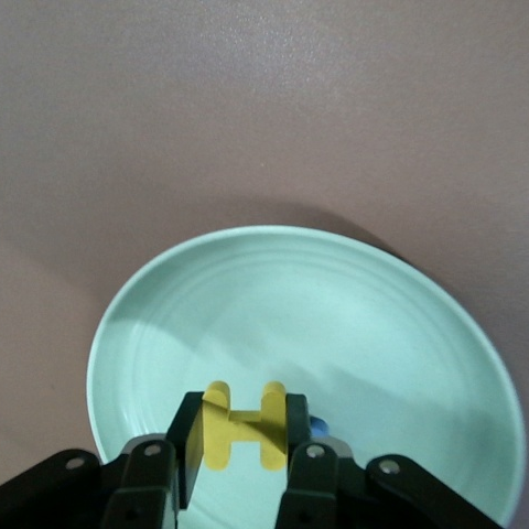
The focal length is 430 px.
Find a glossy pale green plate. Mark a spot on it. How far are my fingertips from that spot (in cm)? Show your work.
Where the fingertips would meet: at (244, 430), depth ≈ 16.4 cm
Glossy pale green plate: at (315, 311), depth ≈ 19.6 cm
Ahead = object depth − fingertip depth = 19.6 − 16.4 = 3.2 cm
Right of the fingertips ≈ 3.1 cm
Down from the fingertips ≈ -4.3 cm
Distance = √(ahead² + right² + down²) = √(3.2² + 3.1² + (-4.3)²) = 6.2 cm
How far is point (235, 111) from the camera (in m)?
0.187
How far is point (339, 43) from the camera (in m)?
0.170
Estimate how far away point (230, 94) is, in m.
0.185
